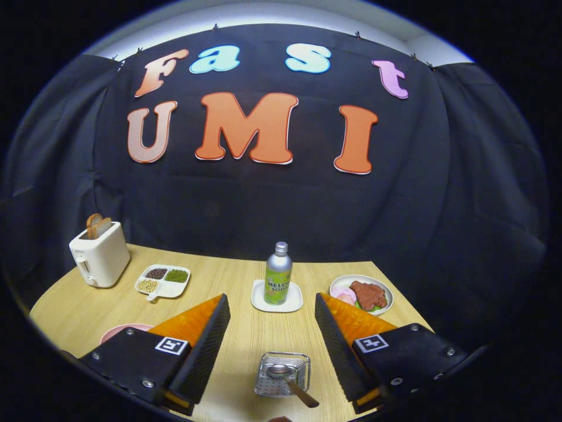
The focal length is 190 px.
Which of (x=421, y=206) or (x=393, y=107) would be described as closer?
(x=393, y=107)

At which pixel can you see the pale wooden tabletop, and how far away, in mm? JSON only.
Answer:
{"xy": [244, 328], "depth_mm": 352}

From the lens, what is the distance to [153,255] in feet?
1.990

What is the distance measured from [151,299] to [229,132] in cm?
65.0

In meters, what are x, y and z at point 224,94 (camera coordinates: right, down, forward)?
(-0.199, -0.494, 0.559)

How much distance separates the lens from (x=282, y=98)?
565 millimetres

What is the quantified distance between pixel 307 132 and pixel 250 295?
24.40 inches

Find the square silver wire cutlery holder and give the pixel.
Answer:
(269, 385)

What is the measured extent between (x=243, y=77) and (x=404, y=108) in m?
0.654

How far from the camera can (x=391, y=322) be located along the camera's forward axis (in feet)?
1.179

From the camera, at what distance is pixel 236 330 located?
1.126ft

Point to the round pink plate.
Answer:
[136, 326]

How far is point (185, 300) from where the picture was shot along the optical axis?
0.415 m

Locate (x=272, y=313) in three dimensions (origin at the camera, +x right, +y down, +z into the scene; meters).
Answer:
(-0.018, 0.292, 0.415)

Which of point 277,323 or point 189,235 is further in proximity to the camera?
point 189,235

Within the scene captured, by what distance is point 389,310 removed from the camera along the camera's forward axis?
16.07 inches

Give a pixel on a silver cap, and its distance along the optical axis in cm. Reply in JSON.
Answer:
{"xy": [281, 248], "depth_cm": 40.4}

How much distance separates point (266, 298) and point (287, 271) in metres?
0.122

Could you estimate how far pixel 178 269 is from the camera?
1.731 feet

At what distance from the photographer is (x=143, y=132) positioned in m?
0.605

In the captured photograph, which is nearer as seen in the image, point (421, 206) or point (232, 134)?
point (232, 134)
